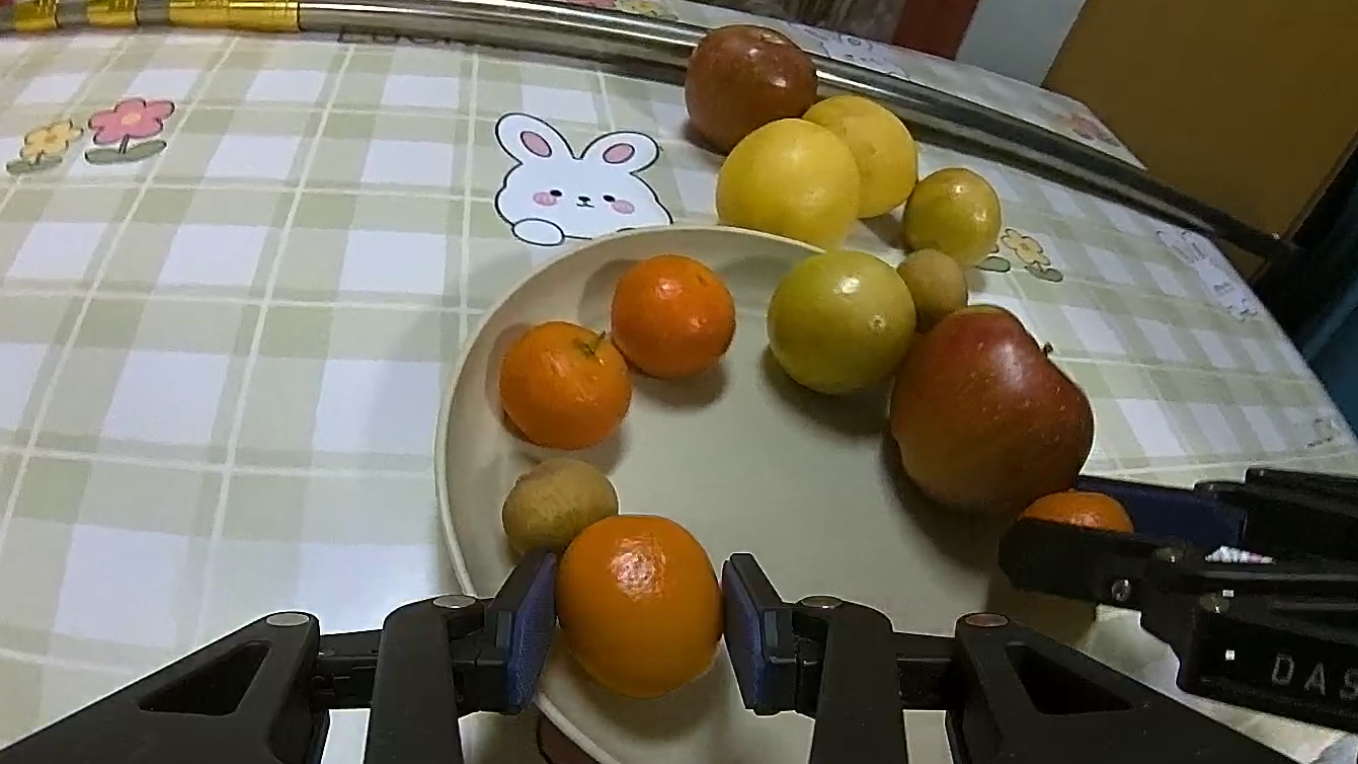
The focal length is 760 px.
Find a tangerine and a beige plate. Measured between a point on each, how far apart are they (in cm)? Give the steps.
Tangerine: at (639, 594), depth ≈ 13.4 cm
Beige plate: at (786, 475), depth ≈ 22.1 cm
Gap across the image ≈ 4.6 cm
Depth gap = 22.1 - 13.4 = 8.7 cm
Total distance = sqrt(gap across the image^2 + depth gap^2) = sqrt(4.6^2 + 8.7^2) = 9.8 cm
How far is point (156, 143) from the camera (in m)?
0.256
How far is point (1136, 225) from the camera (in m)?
0.447
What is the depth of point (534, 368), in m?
0.188
